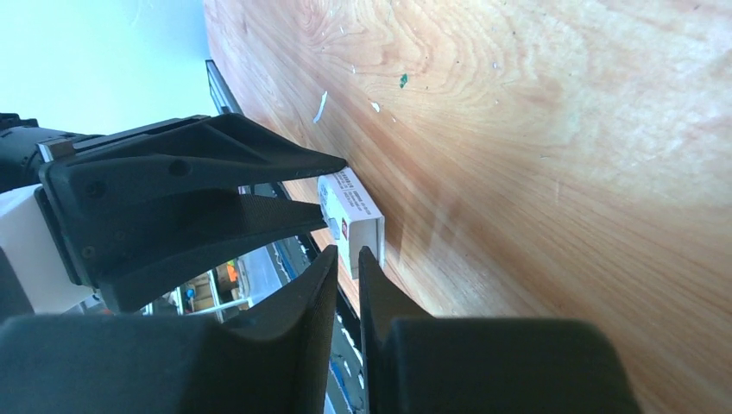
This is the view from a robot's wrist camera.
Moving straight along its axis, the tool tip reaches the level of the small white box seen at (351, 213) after 2.1 centimetres.
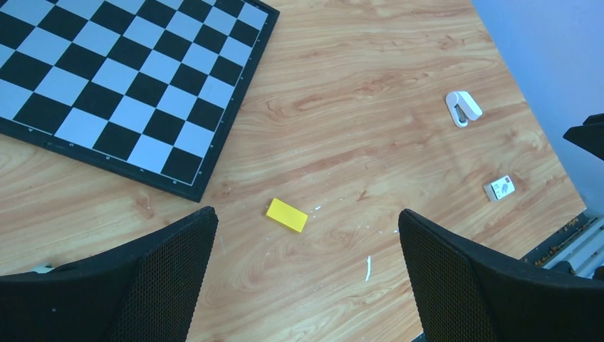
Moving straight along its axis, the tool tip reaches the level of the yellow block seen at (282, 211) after 12.8 centimetres.
